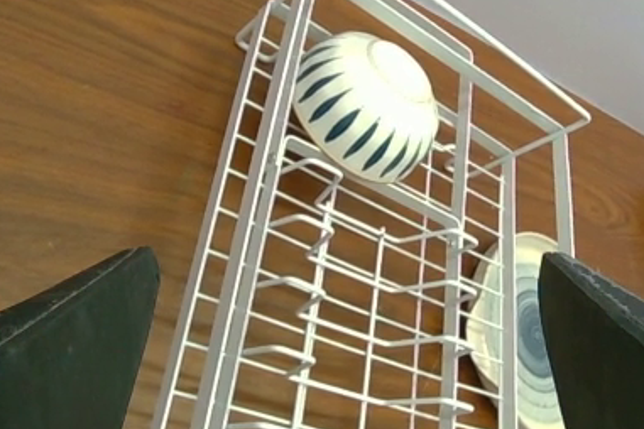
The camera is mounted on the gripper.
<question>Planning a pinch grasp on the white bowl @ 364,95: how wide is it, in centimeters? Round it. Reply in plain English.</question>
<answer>The white bowl @ 364,95 measures 10 centimeters across.</answer>
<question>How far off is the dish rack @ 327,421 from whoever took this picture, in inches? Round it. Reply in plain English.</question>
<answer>Looking through the camera, the dish rack @ 327,421 is about 17 inches away.</answer>
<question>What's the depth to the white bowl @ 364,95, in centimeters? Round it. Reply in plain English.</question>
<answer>The camera is separated from the white bowl @ 364,95 by 41 centimeters.</answer>
